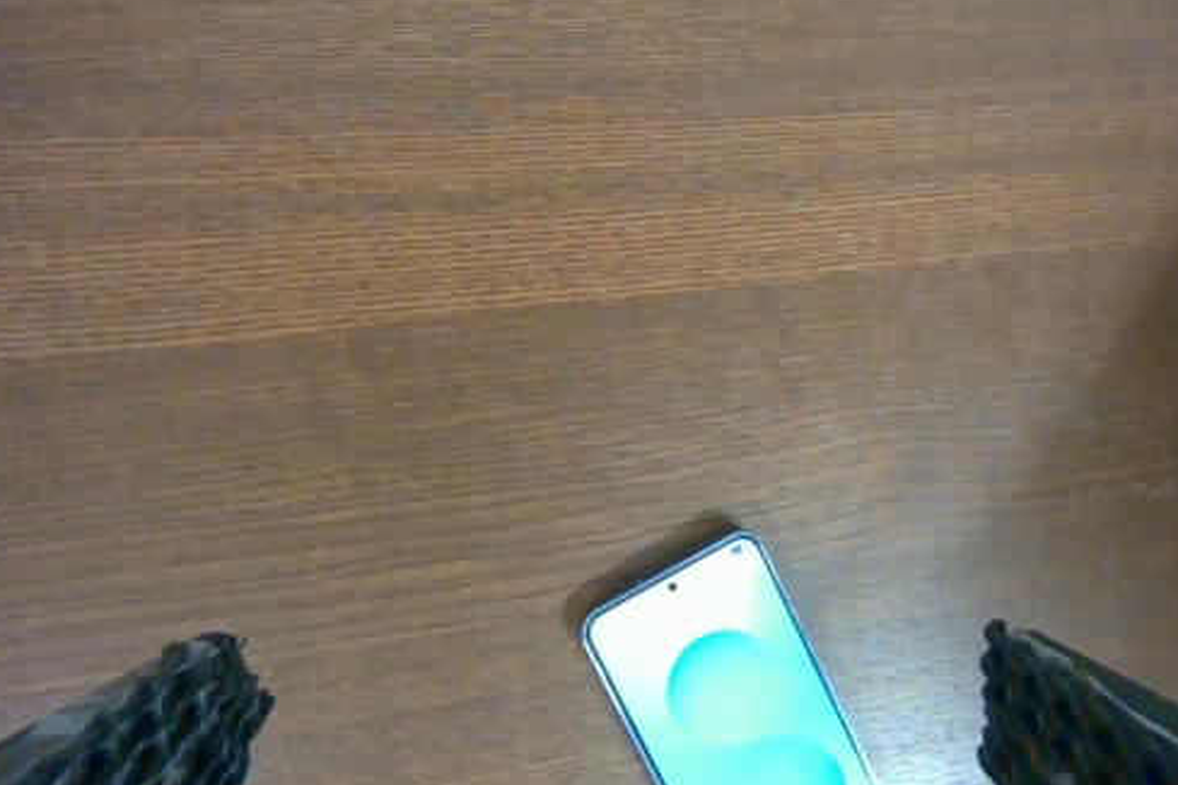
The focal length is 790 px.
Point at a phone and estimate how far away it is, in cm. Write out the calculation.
Location: (698, 641)
Edges: (645, 760), (822, 676)
Size in pixels = √((822 − 645)² + (760 − 676)²) = 196 px
Real size ≈ 6.9 cm
Distance = focal length × real size ÷ size in pixels = 790 × 6.9 ÷ 196 = 27.8 cm
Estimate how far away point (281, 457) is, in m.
0.251
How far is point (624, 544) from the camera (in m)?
0.274
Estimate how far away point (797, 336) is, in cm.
28.7
